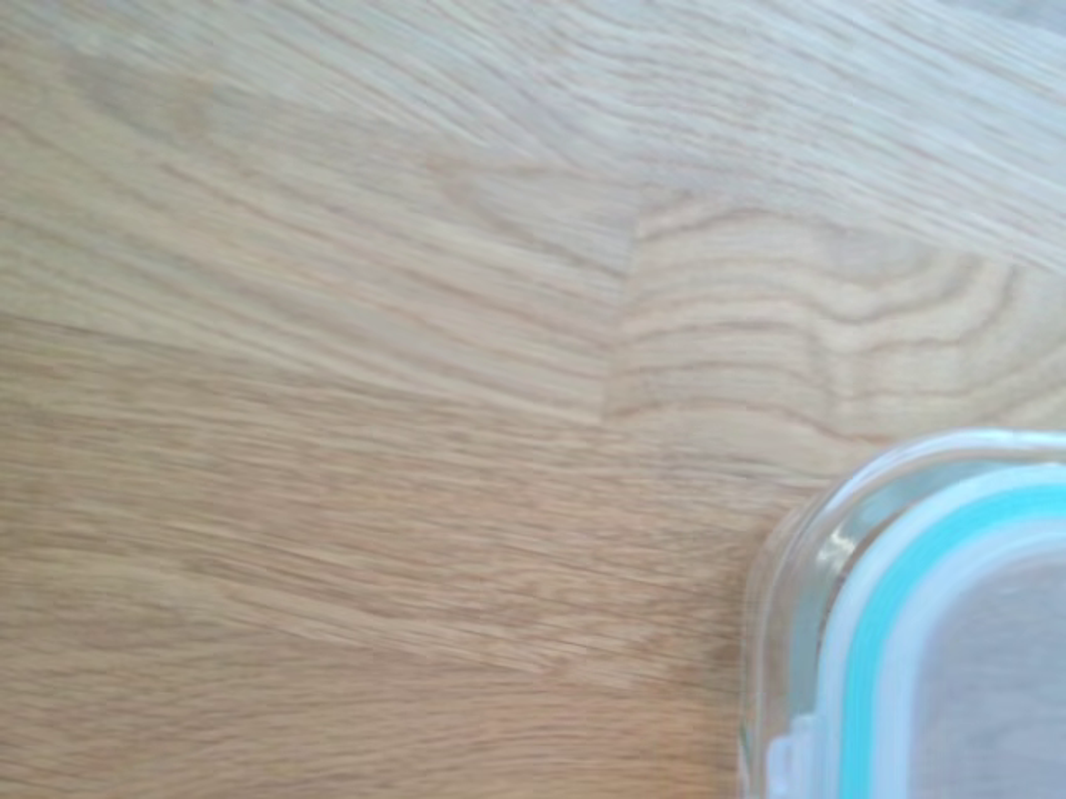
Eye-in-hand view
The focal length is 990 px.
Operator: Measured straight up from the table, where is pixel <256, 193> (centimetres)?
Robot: approx. 0.0 cm
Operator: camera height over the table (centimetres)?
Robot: approx. 19.8 cm
